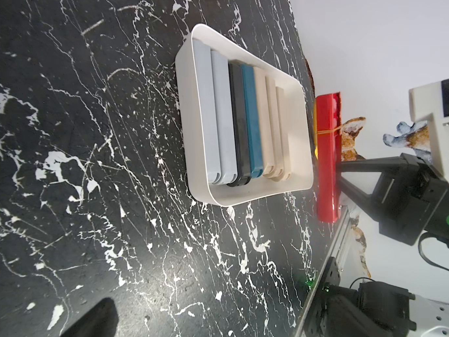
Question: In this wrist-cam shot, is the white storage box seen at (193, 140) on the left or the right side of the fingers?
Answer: I'm going with left.

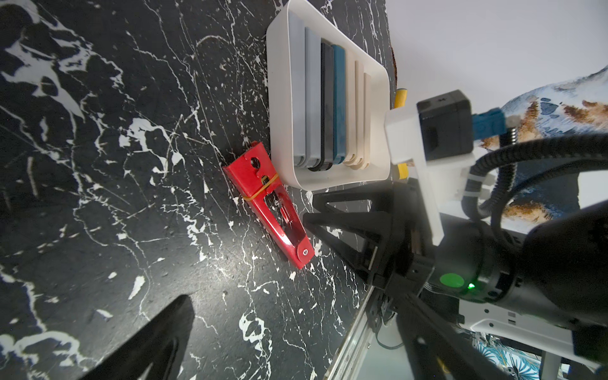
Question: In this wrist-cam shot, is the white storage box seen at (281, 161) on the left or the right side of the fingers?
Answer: I'm going with left.

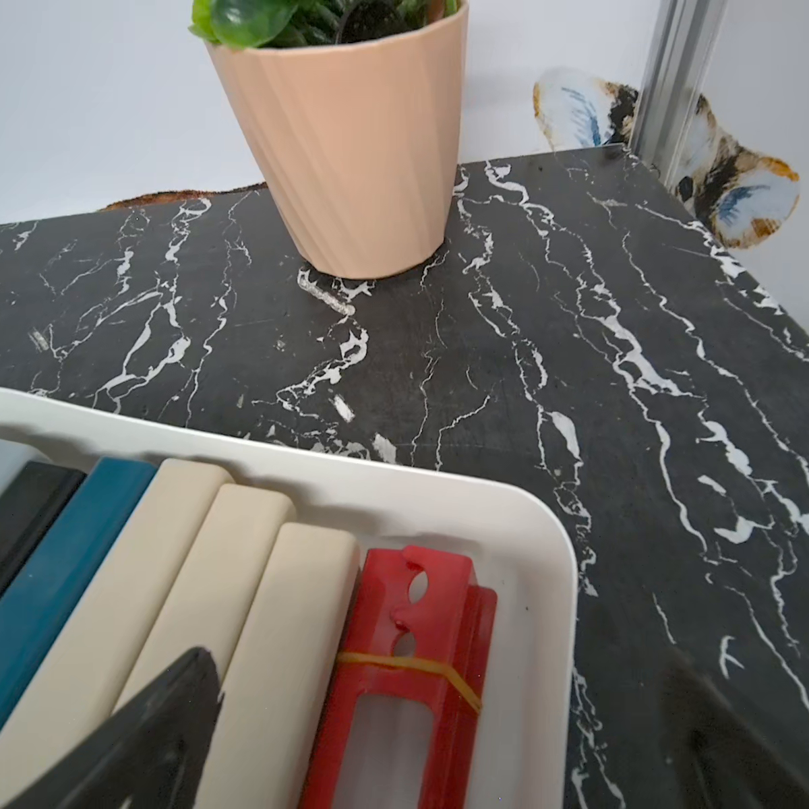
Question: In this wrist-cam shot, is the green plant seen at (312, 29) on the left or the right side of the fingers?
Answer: I'm going with left.

